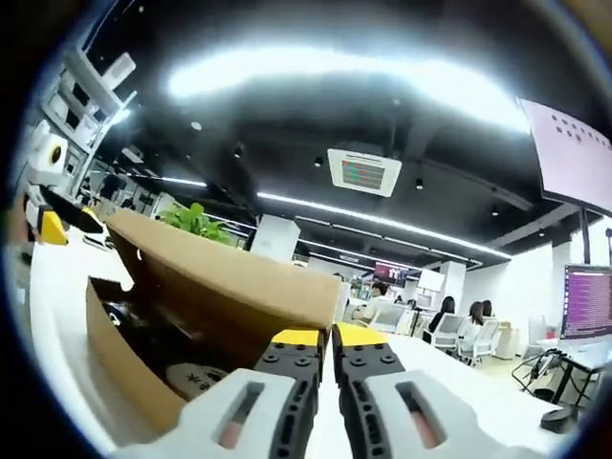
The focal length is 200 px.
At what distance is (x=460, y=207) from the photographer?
116.57 inches

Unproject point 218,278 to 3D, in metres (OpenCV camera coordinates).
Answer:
(-0.066, 0.029, 0.115)

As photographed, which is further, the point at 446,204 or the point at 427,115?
the point at 446,204

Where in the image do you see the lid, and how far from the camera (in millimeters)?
(230, 282), 113 millimeters

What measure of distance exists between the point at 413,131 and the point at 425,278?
8.142 ft

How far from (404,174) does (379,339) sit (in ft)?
10.016

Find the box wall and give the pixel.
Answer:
(120,368)

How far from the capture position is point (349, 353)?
0.074 m

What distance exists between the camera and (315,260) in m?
5.151

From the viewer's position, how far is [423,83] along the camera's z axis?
1354mm

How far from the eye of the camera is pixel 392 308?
2.560m

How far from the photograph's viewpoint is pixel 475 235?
362.1 cm

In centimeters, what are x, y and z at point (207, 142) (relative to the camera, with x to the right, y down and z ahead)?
(-202.8, -164.5, 291.5)

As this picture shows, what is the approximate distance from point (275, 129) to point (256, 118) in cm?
32.4

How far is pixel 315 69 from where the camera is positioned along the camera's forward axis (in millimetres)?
1521

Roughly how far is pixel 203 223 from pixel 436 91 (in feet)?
7.301

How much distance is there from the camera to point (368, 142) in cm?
233.3

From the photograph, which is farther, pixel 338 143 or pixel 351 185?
pixel 351 185
